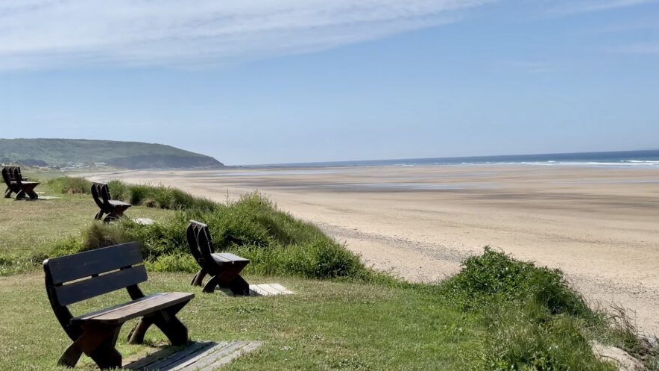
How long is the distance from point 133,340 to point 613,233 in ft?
52.1

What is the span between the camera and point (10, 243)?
40.7 ft

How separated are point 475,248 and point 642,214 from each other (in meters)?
10.6

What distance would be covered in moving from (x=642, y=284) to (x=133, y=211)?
13106mm

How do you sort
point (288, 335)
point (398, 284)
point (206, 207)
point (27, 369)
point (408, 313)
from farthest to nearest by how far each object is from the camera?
1. point (206, 207)
2. point (398, 284)
3. point (408, 313)
4. point (288, 335)
5. point (27, 369)

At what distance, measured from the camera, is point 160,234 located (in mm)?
12868

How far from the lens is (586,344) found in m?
6.18

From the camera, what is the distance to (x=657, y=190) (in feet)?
117

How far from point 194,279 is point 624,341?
5.62 m

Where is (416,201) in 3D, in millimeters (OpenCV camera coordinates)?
(4209, 760, 33190)

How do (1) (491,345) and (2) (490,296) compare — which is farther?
(2) (490,296)

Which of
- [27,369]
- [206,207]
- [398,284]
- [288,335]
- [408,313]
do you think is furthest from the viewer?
[206,207]

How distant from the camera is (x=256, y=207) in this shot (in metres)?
15.6

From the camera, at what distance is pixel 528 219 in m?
23.3

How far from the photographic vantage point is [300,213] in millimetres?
26579

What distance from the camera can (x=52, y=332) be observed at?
6.74 m

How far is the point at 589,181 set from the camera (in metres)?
47.7

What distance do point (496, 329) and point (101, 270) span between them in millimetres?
3629

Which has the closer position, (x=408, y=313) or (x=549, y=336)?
(x=549, y=336)

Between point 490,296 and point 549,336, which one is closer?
point 549,336

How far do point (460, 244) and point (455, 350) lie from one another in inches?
440

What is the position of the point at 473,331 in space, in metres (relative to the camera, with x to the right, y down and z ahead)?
(1.45, 1.47, 6.90)

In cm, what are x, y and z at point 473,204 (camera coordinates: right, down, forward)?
(632, 85, 2996)
